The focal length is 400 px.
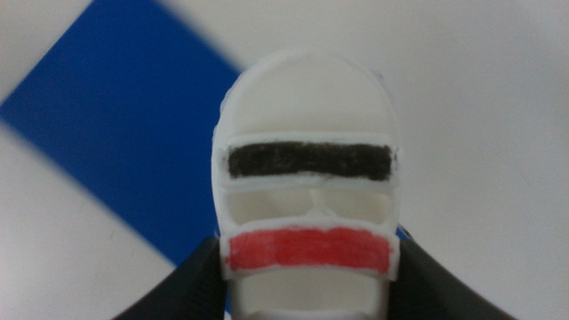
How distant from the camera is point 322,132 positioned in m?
0.095

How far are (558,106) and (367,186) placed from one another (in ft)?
0.594

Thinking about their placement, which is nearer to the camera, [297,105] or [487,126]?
[297,105]

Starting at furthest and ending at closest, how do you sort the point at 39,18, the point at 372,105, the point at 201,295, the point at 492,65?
the point at 492,65
the point at 39,18
the point at 372,105
the point at 201,295

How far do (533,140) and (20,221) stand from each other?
265 millimetres

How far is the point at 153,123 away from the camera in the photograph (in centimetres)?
19.4

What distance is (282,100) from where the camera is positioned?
99 mm

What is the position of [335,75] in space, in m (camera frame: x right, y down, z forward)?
(0.015, -0.023, 0.104)

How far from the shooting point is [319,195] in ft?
0.305

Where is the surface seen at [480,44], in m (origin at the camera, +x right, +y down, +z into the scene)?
(0.103, -0.060, 0.206)

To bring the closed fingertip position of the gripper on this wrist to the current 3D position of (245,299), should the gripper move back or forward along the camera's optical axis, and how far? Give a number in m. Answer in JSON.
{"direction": "back", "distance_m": 0.023}

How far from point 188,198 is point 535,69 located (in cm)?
19.1

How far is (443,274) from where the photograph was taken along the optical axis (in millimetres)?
95

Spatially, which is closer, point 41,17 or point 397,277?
point 397,277

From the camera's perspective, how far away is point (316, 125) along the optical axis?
96 millimetres

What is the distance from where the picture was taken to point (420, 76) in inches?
8.10

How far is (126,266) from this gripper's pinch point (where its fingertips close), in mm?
117

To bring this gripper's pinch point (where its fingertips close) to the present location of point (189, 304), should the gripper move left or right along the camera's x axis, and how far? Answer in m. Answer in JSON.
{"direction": "left", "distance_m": 0.025}

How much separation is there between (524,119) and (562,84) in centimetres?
2.7

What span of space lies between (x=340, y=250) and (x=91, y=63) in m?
0.157

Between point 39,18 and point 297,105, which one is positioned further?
point 39,18

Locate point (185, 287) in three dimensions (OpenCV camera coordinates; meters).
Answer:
(-0.020, 0.027, 0.086)

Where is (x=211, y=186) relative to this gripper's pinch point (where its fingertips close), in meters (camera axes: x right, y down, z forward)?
(-0.041, -0.020, 0.082)

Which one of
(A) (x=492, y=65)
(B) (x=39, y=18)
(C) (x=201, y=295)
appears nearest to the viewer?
(C) (x=201, y=295)

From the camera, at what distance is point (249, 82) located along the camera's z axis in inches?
4.02

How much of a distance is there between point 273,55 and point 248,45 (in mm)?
13

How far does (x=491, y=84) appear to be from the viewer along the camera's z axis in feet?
0.688
